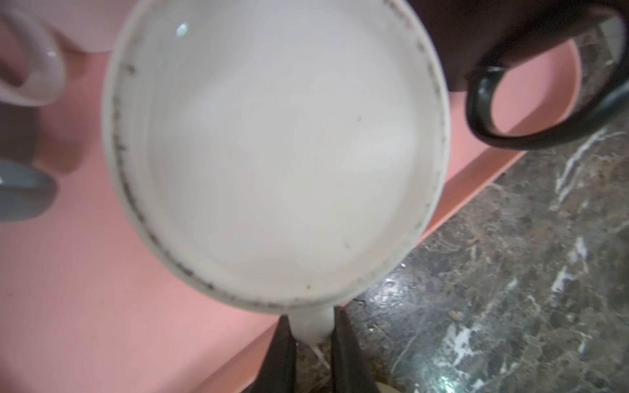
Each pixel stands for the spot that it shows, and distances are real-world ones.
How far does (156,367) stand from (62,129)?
0.132 m

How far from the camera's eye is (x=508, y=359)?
16.3cm

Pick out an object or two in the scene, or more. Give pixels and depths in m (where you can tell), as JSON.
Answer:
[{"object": "pink tray", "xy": [85, 306], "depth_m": 0.120}, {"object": "cream mug", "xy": [272, 153]}]

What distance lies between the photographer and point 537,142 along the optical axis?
0.093 m

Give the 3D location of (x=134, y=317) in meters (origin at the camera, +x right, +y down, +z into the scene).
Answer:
(-0.102, 0.065, 0.124)

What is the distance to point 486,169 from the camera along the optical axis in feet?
0.465

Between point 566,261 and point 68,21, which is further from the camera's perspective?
point 566,261

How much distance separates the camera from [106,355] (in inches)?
4.83

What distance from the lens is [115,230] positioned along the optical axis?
120mm

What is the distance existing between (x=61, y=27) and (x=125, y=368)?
174 mm

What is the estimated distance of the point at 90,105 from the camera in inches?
4.54

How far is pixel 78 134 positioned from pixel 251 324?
0.136m

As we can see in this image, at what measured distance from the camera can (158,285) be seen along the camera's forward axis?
12.5cm

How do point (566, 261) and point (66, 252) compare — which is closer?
point (66, 252)

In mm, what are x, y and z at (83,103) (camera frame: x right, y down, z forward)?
(-121, -45, 115)

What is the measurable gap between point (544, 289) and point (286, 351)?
0.680 feet

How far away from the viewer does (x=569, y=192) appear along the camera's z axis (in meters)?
0.163
